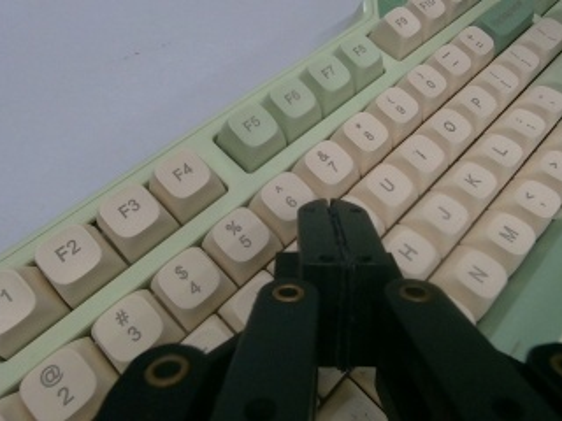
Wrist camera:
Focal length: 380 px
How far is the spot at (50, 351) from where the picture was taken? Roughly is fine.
approximately 4 in
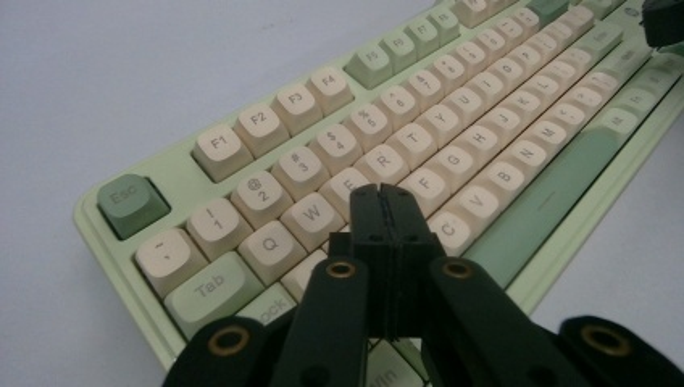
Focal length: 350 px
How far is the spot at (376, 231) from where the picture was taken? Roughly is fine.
approximately 3 in
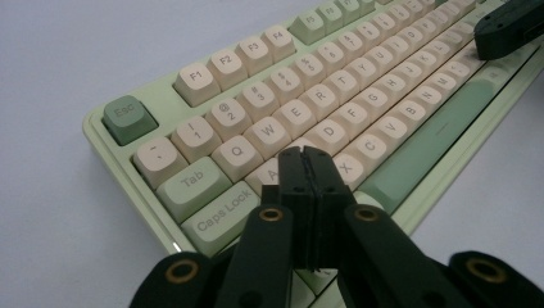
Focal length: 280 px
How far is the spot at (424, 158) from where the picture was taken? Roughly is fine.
approximately 5 in
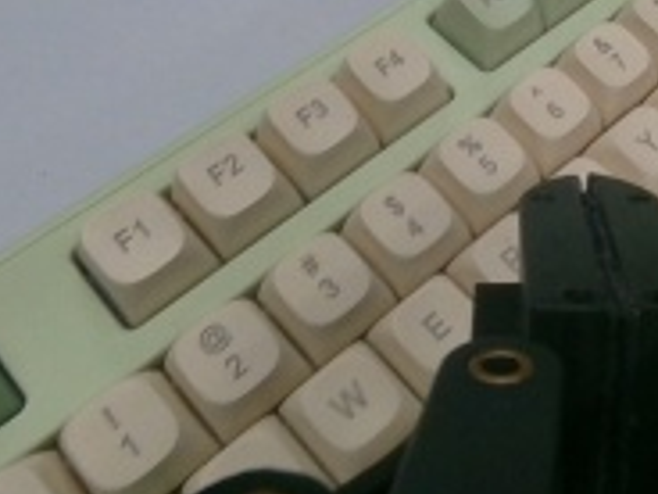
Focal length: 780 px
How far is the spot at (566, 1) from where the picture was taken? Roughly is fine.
approximately 6 in
